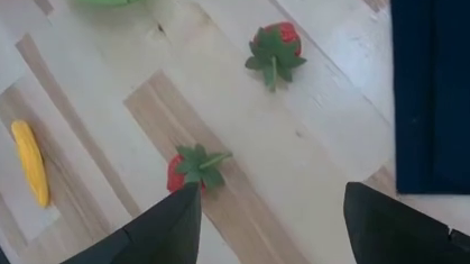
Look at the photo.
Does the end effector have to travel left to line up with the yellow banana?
Yep.
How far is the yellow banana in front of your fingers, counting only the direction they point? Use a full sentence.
The remaining forward travel before the fingers are even with the yellow banana is 150mm.
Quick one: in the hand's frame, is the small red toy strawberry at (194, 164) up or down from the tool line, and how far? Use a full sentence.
The gripper's vertical error to the small red toy strawberry at (194, 164), expressed in its own frame, is 42mm down.
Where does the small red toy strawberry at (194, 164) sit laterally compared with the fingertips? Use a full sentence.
The side-to-side move that centers the gripper on the small red toy strawberry at (194, 164) is 39mm to the left.
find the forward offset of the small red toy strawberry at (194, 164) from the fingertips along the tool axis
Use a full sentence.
Only counting the approach direction, the small red toy strawberry at (194, 164) is forward of the fingertip plane by 111mm.
